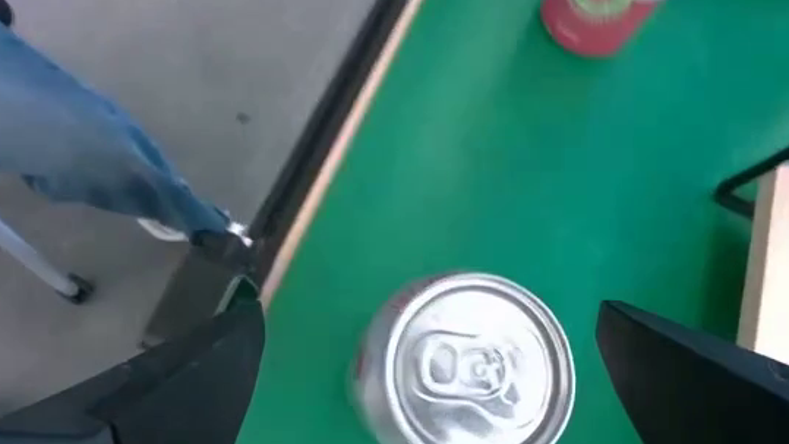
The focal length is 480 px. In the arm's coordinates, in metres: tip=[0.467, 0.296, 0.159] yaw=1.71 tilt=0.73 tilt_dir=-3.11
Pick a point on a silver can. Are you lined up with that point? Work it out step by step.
Silver can: pixel (463, 371)
Where the gripper would land if it went straight down: (430, 344)
Error right in the picture: about 0.009 m
Error up in the picture: about -0.007 m
Picture right, in the arm's axes = (cos(yaw), sin(yaw)) = (cos(1.71), sin(1.71)) = (-0.139, 0.990)
Picture up, in the arm's axes = (-sin(yaw), cos(yaw)) = (-0.990, -0.139)
Move = error right * picture right + error up * picture up = 0.009 * (-0.139, 0.990) + (-0.007) * (-0.990, -0.139) = (0.006, 0.010) m
Target = tip + move = (0.467, 0.296) + (0.006, 0.010) = (0.473, 0.306) m
Distance to move = sqrt(0.006^2 + 0.010^2) = 0.012 m
Lined up (within 0.02 m)? 0.012 < 0.02, so yes
